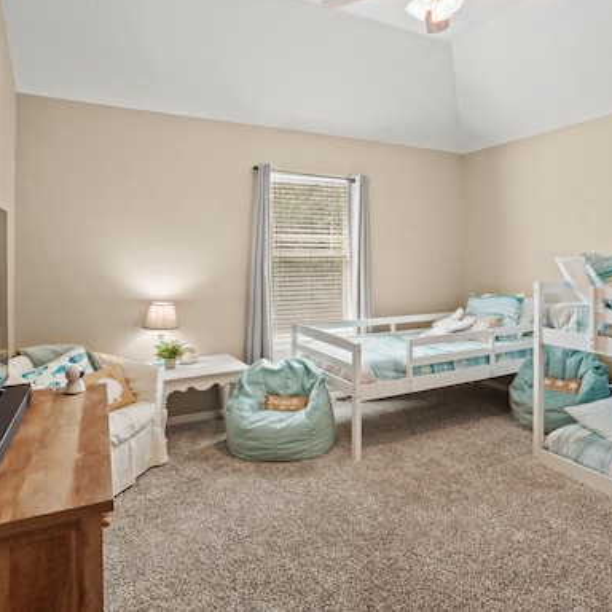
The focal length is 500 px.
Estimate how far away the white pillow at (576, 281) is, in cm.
316.3
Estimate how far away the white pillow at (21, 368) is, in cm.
293.4
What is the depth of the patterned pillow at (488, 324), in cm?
416.8
